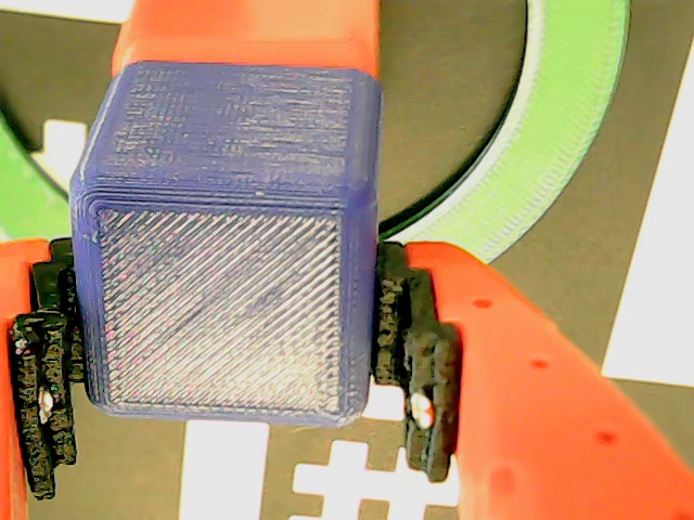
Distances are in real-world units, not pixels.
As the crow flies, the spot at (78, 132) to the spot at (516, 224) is two inches.
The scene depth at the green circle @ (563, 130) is three inches.
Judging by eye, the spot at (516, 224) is three inches from the camera.
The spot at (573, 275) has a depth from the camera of four inches.
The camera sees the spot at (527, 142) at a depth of three inches.
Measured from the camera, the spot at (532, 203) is three inches away.
